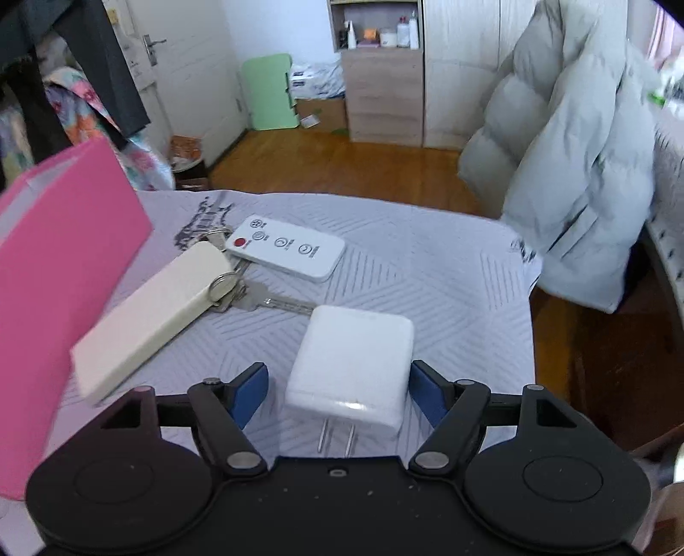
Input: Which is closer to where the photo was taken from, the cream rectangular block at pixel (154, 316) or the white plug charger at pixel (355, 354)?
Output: The white plug charger
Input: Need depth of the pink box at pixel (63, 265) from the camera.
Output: ~16.6 centimetres
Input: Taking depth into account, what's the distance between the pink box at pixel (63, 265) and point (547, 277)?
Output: ~79.7 centimetres
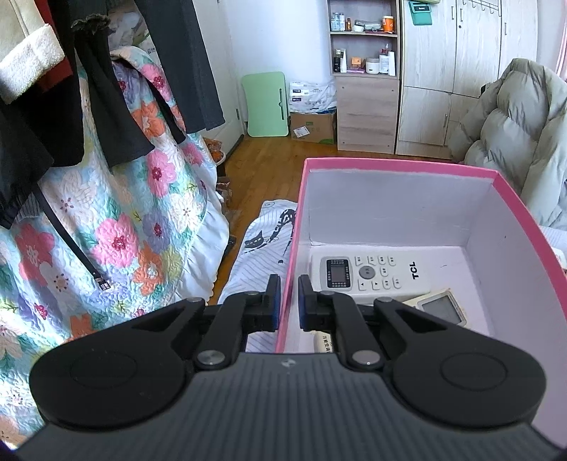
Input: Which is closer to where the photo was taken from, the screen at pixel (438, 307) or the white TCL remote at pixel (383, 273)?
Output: The screen
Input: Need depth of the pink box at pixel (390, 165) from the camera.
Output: ~22.4 centimetres
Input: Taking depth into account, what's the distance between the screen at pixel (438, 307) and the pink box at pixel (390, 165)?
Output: ~13.8 centimetres
